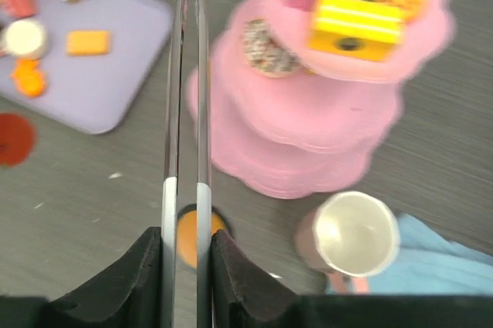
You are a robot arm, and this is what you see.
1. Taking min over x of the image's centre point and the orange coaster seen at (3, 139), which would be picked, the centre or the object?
the object
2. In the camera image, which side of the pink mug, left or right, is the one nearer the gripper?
left
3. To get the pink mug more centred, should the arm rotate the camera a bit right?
yes
